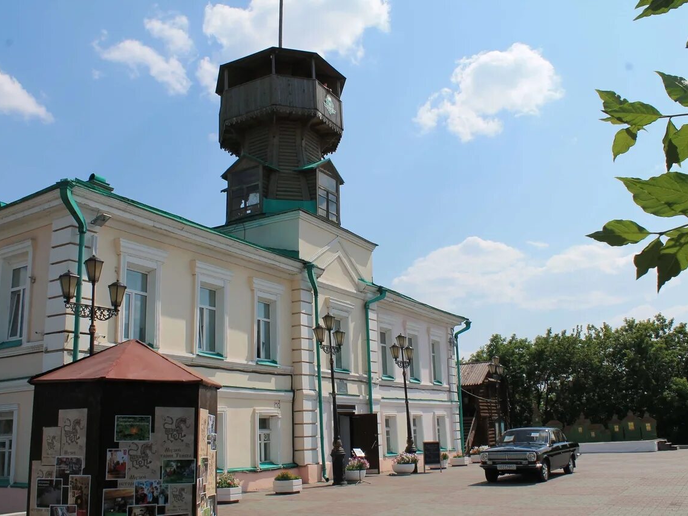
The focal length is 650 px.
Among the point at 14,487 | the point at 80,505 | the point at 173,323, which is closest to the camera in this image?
the point at 80,505

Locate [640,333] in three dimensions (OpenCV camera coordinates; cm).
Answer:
(2226, 568, 4865)

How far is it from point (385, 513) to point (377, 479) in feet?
28.9

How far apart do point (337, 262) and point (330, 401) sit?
5.15 meters

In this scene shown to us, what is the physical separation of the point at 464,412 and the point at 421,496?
20.9 metres

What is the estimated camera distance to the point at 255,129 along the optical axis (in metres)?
25.9

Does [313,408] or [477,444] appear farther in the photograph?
[477,444]

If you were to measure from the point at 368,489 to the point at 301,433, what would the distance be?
10.3 ft

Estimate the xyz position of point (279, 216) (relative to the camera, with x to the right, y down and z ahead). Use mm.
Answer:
(-2227, -1429, 22523)

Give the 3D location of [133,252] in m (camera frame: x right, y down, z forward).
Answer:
(-5.20, -0.14, 16.03)

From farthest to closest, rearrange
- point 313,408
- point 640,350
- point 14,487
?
1. point 640,350
2. point 313,408
3. point 14,487

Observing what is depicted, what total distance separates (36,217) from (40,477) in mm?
9777

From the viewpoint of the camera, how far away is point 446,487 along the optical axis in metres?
17.7

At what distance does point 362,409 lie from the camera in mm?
23983

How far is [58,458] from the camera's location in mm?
7069

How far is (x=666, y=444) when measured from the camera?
37.7 metres

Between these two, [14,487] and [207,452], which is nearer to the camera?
[207,452]

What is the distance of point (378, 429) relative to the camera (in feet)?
78.8

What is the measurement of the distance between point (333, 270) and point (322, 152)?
647 centimetres

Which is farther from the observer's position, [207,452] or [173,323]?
[173,323]

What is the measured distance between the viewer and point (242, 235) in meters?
23.5

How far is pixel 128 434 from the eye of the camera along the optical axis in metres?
7.01

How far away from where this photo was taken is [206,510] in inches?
293
